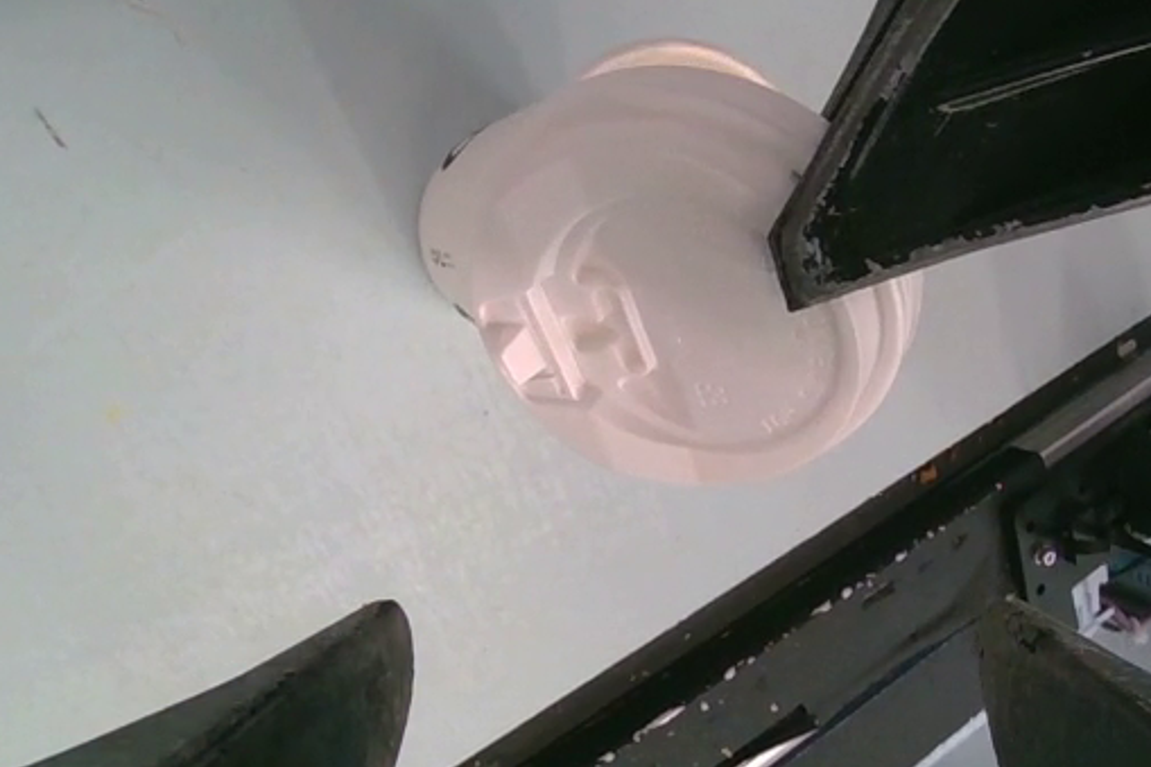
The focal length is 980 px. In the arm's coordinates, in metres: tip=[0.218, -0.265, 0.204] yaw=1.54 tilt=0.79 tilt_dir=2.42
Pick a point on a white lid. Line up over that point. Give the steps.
White lid: pixel (602, 207)
Spot straight below the gripper: (363, 406)
Gap right in the picture ~ 0.010 m
Gap up in the picture ~ 0.060 m
Picture right, in the arm's axes = (cos(yaw), sin(yaw)) = (cos(1.54), sin(1.54)) = (0.031, 1.000)
Picture up, in the arm's axes = (-sin(yaw), cos(yaw)) = (-1.000, 0.031)
Move = gap right * picture right + gap up * picture up = 0.010 * (0.031, 1.000) + 0.060 * (-1.000, 0.031) = (-0.060, 0.012) m
Target = tip + move = (0.218, -0.265) + (-0.060, 0.012) = (0.158, -0.253) m
Distance to move = sqrt((-0.060)**2 + 0.012**2) = 0.061 m
Lined up before moving (within 0.02 m)? 0.061 >= 0.02, so no
